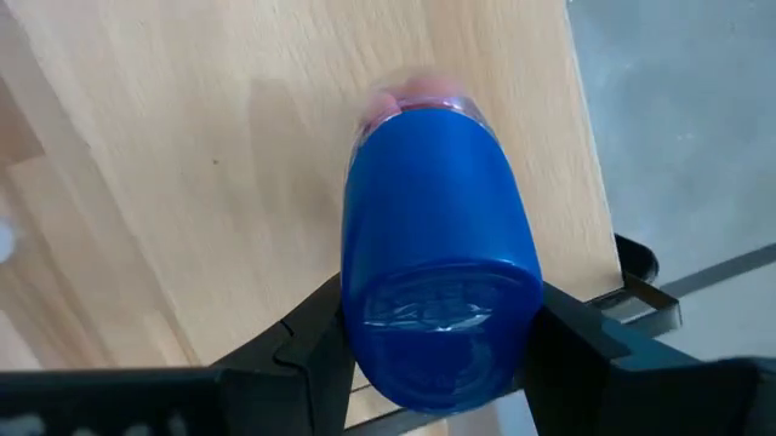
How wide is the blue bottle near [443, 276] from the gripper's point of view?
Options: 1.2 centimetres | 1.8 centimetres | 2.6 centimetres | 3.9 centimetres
3.9 centimetres
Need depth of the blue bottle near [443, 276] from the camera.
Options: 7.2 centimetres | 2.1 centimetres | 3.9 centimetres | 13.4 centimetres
7.2 centimetres
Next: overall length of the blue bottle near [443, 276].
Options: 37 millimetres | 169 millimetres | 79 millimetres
79 millimetres
